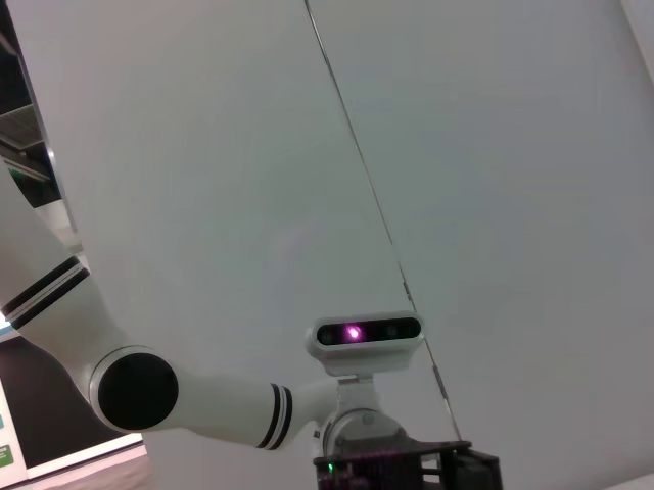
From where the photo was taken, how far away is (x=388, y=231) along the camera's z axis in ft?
2.55

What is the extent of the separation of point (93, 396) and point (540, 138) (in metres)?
0.60

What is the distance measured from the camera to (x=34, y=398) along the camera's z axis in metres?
3.73

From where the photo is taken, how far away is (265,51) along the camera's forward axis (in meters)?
0.78

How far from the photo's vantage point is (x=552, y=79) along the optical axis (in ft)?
2.56

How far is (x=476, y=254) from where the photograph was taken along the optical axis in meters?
0.78

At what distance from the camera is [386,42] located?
0.78 meters

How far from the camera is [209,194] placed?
0.78m

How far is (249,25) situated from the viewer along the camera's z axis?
2.574ft

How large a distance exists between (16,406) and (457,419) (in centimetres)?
367.8

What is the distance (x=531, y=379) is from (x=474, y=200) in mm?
233

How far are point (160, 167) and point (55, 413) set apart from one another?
3.46 meters

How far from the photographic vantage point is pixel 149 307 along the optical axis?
2.566 feet

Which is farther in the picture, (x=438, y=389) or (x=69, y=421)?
(x=69, y=421)

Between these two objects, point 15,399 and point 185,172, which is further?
point 15,399

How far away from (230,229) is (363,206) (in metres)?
0.17

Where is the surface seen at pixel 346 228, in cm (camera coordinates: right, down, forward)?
(1.6, -2.3, 77.9)

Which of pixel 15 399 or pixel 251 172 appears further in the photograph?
pixel 15 399

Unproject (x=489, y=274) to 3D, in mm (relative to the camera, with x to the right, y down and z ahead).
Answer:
(195, 35, 776)

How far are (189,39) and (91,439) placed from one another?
11.434 feet

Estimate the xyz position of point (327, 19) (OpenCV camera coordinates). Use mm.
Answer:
(-8, -285, 782)
